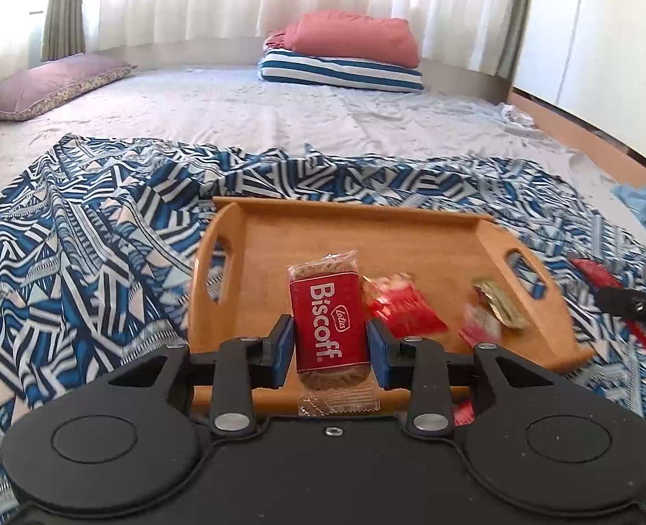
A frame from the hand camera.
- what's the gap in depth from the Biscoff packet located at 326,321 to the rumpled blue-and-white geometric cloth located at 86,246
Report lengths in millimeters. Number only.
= 160
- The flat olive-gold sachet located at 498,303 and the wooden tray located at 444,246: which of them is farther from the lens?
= wooden tray
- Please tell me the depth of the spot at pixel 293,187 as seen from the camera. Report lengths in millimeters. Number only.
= 468
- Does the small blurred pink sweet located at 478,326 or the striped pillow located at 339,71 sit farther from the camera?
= striped pillow
